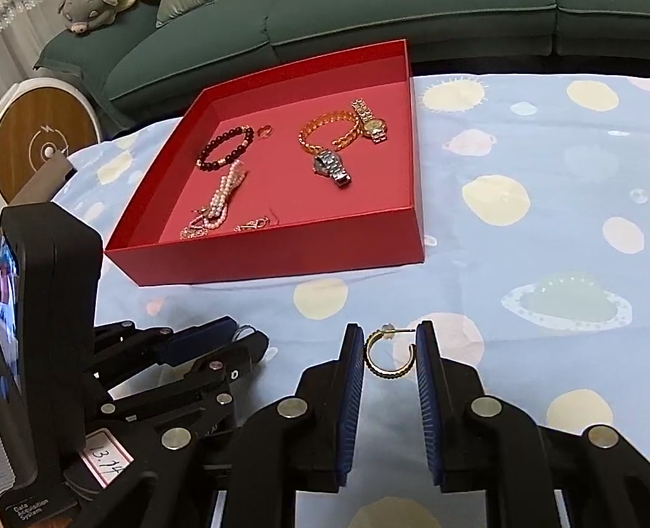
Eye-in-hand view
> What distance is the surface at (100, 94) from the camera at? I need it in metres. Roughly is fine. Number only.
1.16
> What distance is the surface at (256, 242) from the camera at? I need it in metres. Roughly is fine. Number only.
0.23
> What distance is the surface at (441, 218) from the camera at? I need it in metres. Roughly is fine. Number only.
0.25
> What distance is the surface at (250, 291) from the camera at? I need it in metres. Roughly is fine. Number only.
0.26
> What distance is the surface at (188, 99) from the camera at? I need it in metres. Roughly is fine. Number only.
1.10
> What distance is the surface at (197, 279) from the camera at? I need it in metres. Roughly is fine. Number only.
0.28
